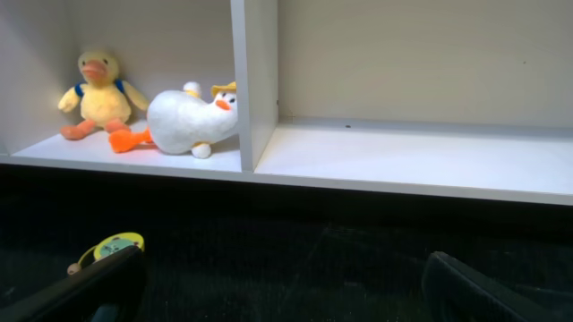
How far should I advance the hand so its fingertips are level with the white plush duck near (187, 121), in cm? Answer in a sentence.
For the fingertips to be even with the white plush duck near (187, 121), the arm must advance 24 cm.
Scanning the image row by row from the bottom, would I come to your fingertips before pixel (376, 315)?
No.
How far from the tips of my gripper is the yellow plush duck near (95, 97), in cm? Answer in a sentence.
The distance separating the yellow plush duck near (95, 97) from the fingertips is 43 cm.
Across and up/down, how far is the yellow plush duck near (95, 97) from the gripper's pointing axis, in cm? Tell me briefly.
Move the gripper 28 cm left and 4 cm down.
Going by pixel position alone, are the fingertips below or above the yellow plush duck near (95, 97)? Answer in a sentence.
The fingertips appear below the yellow plush duck near (95, 97) in the image.
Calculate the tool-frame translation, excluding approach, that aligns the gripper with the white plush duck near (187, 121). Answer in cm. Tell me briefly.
Go 12 cm left and 4 cm down.
